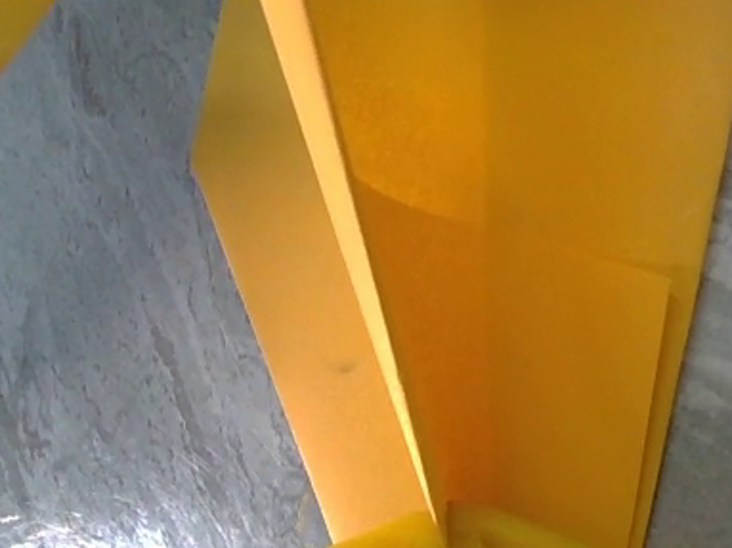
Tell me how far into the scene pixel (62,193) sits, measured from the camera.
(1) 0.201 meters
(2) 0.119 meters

1

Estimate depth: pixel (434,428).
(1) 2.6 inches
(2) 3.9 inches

2

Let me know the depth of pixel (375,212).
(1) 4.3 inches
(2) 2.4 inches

1

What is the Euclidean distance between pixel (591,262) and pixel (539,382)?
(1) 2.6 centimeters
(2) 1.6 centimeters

2

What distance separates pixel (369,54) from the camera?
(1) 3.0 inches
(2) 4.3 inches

2

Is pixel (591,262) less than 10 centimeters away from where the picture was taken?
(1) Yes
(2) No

1

